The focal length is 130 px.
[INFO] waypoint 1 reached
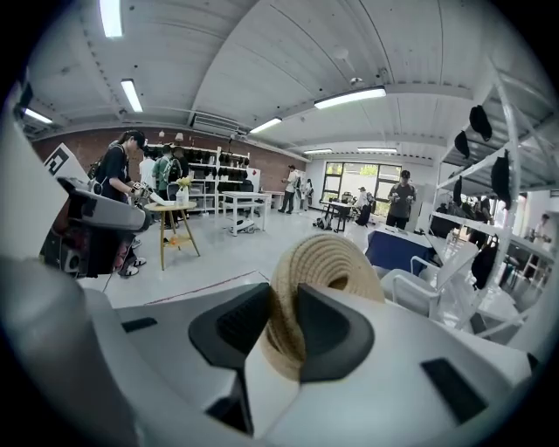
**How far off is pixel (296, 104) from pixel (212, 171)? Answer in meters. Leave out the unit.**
2.89

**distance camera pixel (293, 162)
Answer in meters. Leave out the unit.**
6.03

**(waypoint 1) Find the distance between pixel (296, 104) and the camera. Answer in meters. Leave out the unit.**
2.38

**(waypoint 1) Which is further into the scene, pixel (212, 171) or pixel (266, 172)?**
pixel (266, 172)

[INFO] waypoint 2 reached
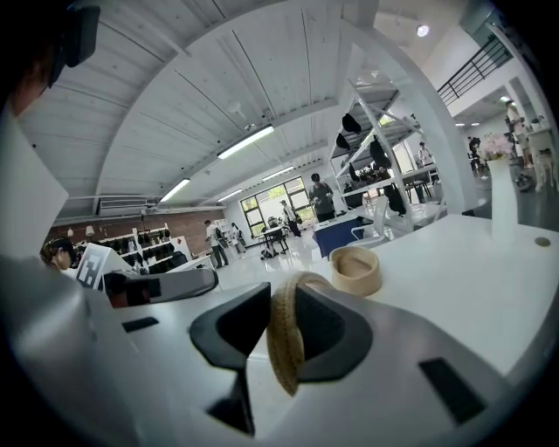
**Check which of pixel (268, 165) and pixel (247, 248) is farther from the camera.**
pixel (247, 248)

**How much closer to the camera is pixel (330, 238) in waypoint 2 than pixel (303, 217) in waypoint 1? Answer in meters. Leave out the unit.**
2.66

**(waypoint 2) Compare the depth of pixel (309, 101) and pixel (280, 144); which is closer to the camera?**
pixel (309, 101)

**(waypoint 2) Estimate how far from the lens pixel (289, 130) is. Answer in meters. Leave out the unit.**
2.80

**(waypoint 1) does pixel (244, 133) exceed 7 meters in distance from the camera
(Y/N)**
N

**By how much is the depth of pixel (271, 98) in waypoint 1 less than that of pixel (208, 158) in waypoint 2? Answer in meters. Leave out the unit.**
0.42

